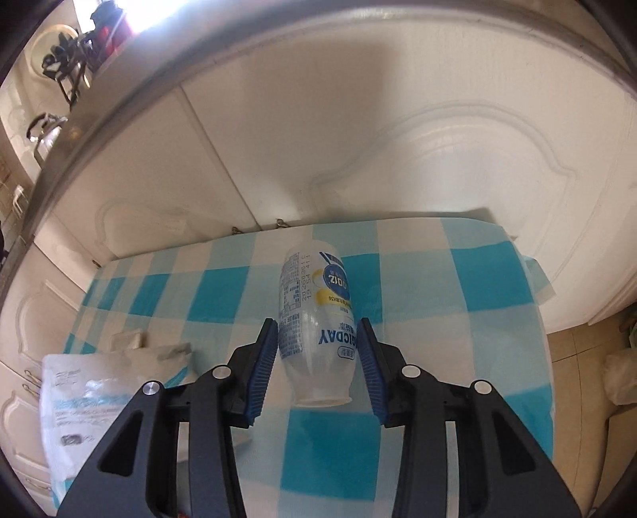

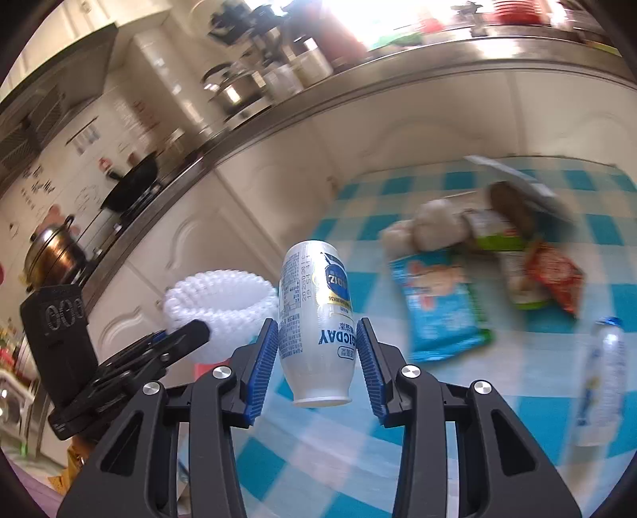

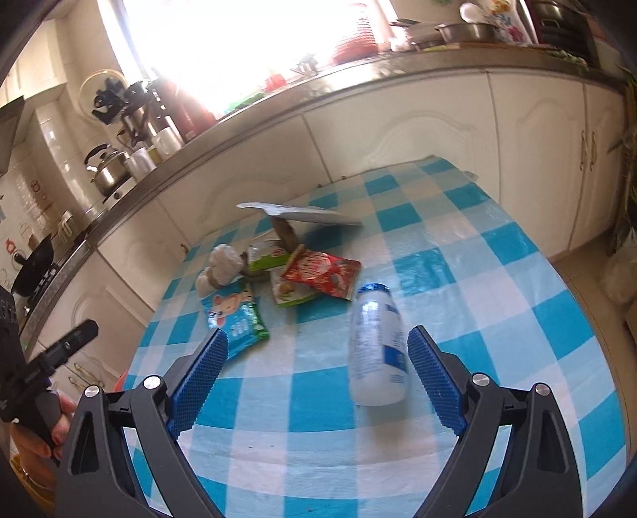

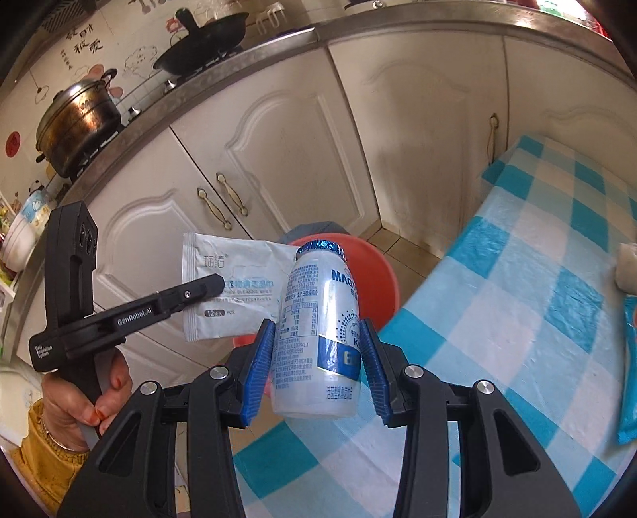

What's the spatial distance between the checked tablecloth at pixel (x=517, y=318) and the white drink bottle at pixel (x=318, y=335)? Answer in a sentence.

The segment joining the checked tablecloth at pixel (x=517, y=318) and the white drink bottle at pixel (x=318, y=335) has a length of 139 millimetres.

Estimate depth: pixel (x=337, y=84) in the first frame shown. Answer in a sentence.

Along the camera's viewing axis, pixel (x=337, y=84) in the first frame shown is 125 millimetres out.

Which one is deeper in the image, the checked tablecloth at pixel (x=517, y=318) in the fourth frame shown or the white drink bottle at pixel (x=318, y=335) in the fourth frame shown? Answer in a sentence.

Checking the white drink bottle at pixel (x=318, y=335) in the fourth frame shown against the checked tablecloth at pixel (x=517, y=318) in the fourth frame shown, the farther from the camera turns out to be the checked tablecloth.

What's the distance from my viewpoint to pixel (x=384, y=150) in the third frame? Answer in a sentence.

Measured from the camera, pixel (x=384, y=150) in the third frame is 438 millimetres away.

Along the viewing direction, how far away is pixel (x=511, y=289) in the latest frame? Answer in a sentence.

In camera coordinates, pixel (x=511, y=289) in the latest frame has a depth of 139 millimetres.

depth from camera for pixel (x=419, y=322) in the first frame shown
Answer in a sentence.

The picture puts pixel (x=419, y=322) in the first frame shown at a depth of 139 millimetres.

